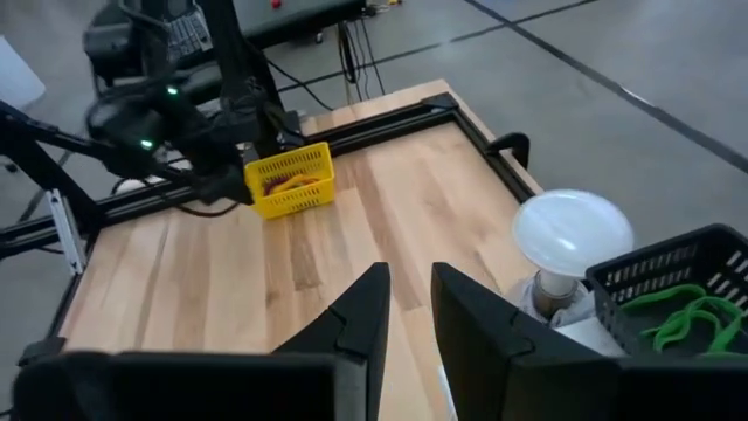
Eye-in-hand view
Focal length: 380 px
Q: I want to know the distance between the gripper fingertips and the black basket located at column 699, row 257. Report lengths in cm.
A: around 29.8 cm
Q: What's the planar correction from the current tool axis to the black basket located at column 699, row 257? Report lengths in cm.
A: 23.8 cm to the right, 7.7 cm down
